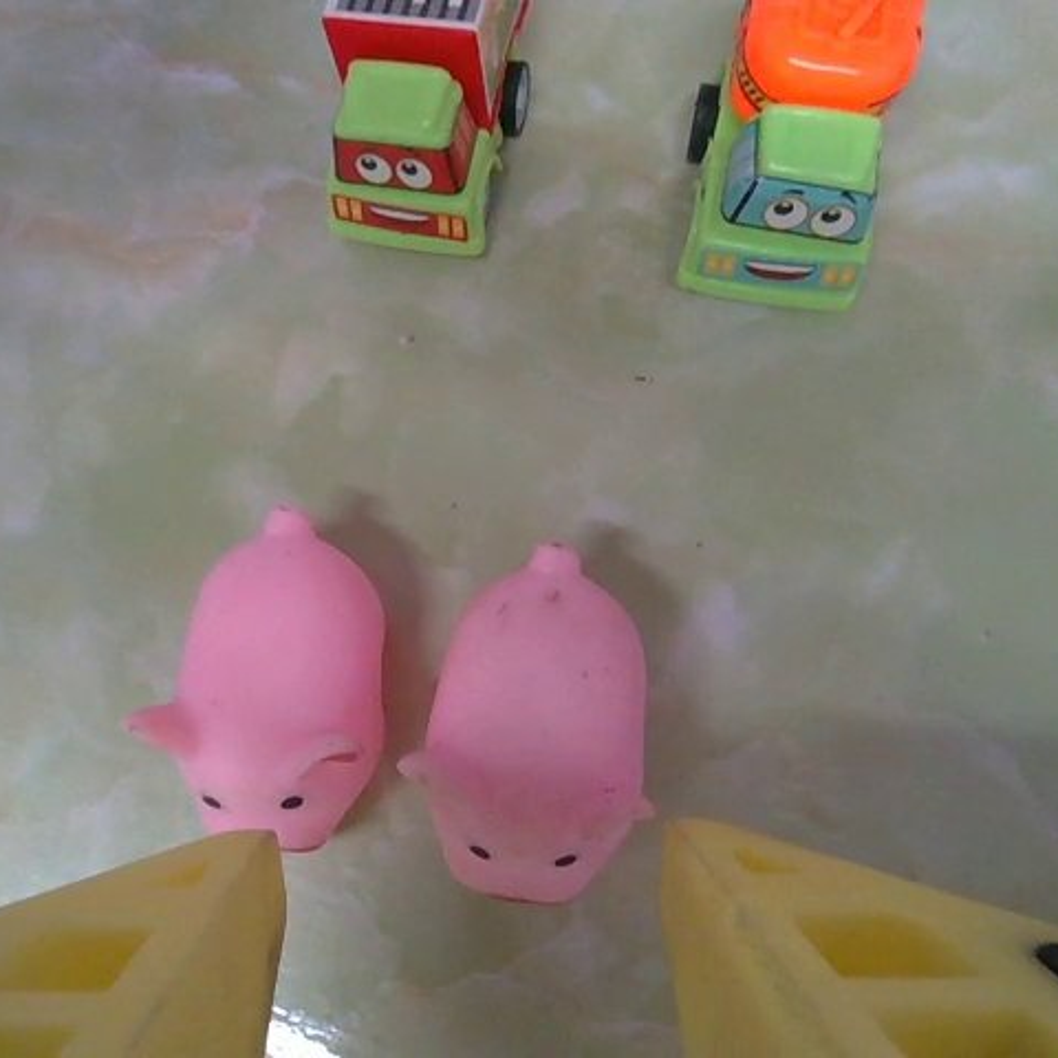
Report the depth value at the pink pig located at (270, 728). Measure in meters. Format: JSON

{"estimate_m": 0.117}

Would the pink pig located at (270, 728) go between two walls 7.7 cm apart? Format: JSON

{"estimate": true}

